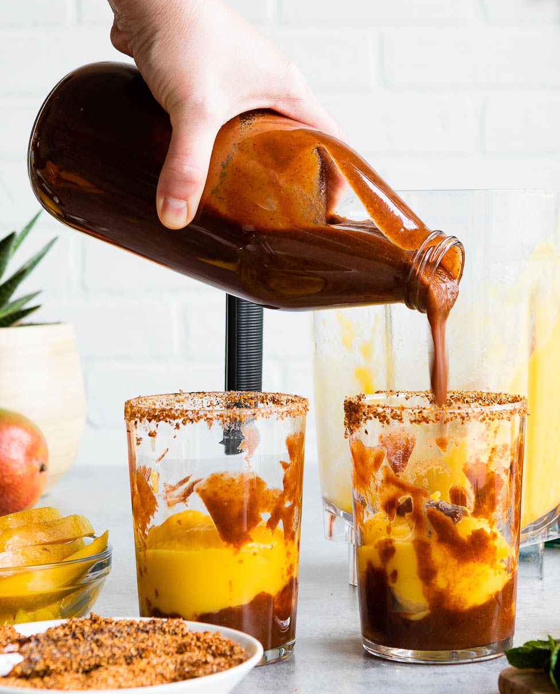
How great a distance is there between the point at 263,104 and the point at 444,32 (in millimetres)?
1095

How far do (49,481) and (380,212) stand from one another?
1.99 ft

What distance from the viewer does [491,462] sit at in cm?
52

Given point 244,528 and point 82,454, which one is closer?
point 244,528

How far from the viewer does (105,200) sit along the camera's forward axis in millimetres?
588

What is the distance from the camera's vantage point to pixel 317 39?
1.57 meters

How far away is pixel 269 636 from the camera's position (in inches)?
21.1

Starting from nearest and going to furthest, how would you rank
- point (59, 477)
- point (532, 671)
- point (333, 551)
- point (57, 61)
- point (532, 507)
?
point (532, 671) → point (532, 507) → point (333, 551) → point (59, 477) → point (57, 61)

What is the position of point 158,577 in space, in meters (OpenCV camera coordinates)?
(-0.07, 0.13, 0.54)

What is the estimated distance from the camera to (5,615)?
53cm

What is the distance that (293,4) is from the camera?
61.7 inches

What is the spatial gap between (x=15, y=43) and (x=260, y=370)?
115cm

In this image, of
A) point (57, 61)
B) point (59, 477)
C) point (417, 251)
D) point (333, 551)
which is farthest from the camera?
point (57, 61)

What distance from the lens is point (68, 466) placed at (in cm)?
105

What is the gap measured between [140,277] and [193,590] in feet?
3.71

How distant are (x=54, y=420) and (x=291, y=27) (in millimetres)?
879

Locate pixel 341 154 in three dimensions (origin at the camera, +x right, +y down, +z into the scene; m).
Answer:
(0.04, -0.12, 0.58)

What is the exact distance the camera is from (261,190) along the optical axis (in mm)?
556

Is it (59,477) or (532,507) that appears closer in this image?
(532,507)

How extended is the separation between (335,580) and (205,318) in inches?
37.2

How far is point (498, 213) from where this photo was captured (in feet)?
2.10

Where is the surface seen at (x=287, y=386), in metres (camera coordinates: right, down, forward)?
(0.01, 0.07, 1.63)

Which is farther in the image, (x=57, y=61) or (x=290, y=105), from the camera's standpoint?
(x=57, y=61)
